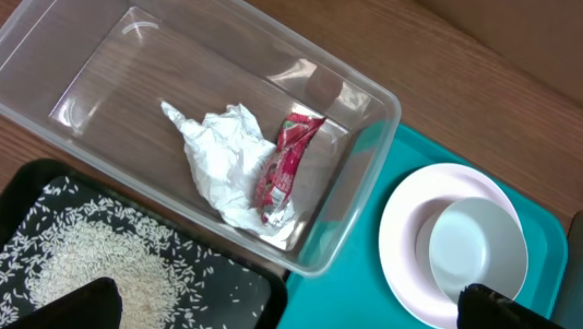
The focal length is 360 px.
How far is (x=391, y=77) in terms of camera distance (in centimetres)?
45.0

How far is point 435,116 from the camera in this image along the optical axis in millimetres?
452

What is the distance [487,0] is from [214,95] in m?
0.345

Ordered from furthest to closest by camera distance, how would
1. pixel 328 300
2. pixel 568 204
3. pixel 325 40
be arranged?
pixel 568 204, pixel 325 40, pixel 328 300

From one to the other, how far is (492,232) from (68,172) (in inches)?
18.34

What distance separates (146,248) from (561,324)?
0.477 meters

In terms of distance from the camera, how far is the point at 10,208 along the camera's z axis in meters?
0.326

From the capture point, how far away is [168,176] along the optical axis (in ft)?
1.221

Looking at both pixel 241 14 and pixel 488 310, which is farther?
pixel 241 14

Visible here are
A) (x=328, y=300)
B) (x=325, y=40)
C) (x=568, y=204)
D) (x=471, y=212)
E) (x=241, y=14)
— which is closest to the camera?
(x=241, y=14)

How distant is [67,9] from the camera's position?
1.029 feet

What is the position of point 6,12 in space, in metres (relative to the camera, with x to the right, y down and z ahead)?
(-0.298, -0.158, 0.371)

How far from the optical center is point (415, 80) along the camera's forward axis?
17.96 inches

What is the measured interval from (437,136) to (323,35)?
0.623 feet

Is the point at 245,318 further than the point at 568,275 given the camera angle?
No

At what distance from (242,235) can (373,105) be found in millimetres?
175

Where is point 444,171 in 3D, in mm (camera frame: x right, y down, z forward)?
(181, 8, 416)

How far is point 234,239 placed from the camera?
31.9 centimetres

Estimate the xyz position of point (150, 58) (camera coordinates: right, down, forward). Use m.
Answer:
(-0.155, -0.116, 0.390)

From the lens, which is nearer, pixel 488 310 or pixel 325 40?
pixel 488 310

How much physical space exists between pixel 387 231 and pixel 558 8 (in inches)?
12.28

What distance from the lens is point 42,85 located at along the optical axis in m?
0.329

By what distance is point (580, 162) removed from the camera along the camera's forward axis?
0.488 metres
